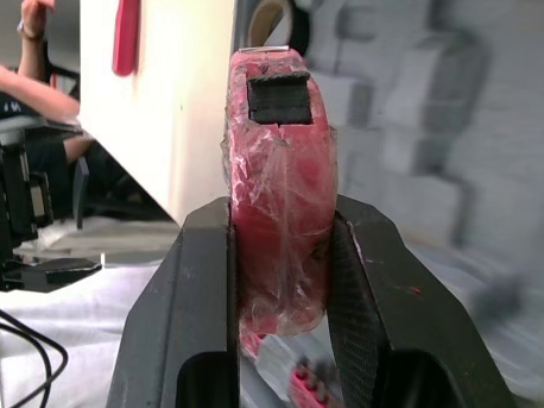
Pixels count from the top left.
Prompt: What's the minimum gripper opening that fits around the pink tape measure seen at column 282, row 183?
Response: 0.7 in

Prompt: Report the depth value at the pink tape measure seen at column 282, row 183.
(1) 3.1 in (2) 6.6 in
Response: 1

